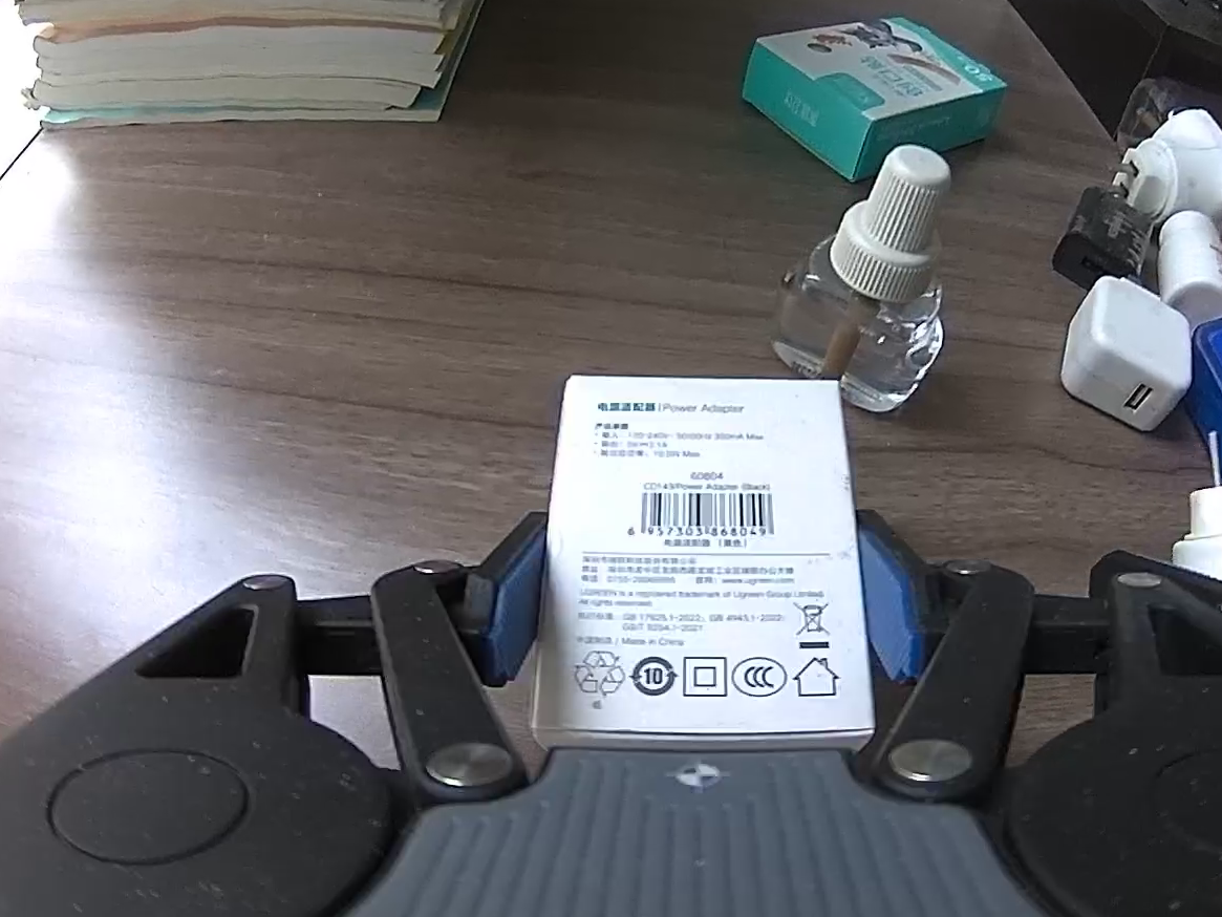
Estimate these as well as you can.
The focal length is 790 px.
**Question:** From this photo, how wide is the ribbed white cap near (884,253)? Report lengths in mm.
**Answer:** About 23 mm, judging by the image.

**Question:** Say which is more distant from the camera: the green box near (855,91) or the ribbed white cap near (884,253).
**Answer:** The green box, by depth.

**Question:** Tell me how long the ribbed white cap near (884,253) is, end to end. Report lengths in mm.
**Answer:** Roughly 41 mm.

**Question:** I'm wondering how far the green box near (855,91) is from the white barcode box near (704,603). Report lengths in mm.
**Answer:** Around 227 mm.

